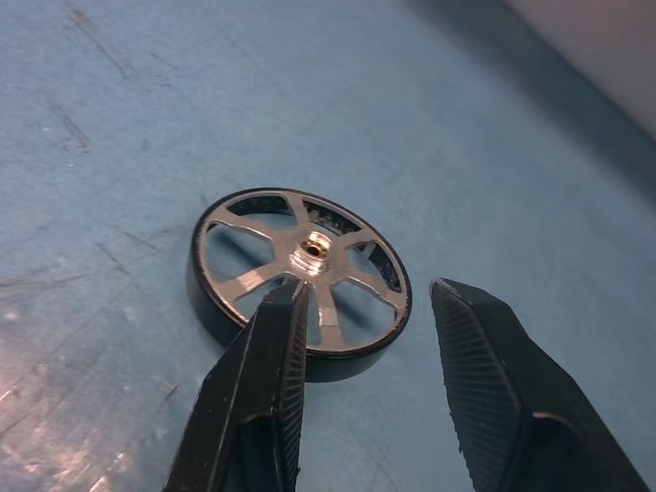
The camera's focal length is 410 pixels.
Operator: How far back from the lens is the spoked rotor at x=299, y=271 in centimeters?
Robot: Around 14.0 cm.
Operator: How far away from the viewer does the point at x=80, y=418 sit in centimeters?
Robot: 11.9 cm.
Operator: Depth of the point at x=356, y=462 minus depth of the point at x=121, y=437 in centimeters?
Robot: by 2.7 cm
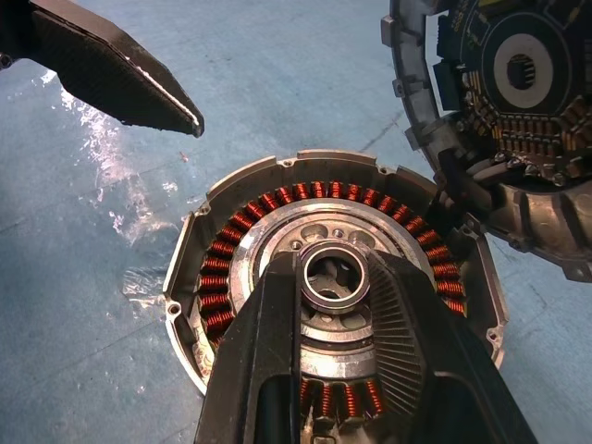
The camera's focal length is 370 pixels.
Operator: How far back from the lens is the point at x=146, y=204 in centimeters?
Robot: Around 15.6 cm.
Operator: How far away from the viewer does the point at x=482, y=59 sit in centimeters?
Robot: 8.7 cm.
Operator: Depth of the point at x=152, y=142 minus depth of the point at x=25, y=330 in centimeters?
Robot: by 5.9 cm
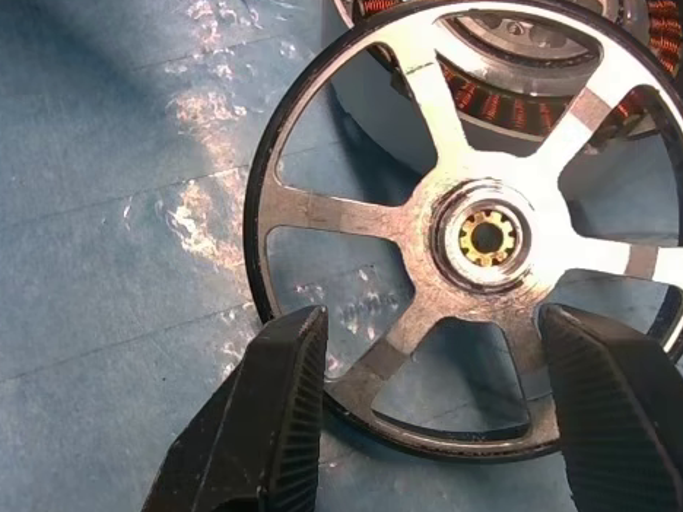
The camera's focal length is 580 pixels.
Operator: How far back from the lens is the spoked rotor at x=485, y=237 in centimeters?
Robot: Around 10.6 cm.
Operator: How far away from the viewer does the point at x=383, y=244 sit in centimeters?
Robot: 13.5 cm.
